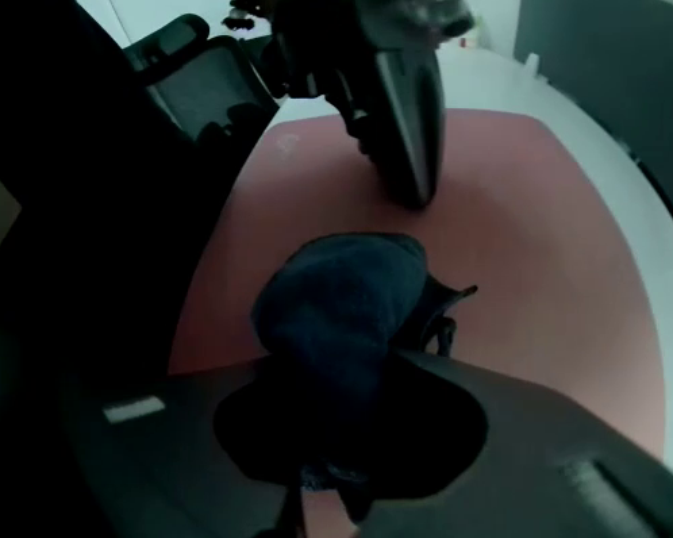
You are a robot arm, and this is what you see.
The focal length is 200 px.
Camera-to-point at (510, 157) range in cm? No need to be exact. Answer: 14cm.
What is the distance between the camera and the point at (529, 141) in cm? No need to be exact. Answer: 14cm.
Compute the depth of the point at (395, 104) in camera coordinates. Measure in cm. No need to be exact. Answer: 8cm.
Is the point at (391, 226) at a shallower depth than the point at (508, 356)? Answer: No.
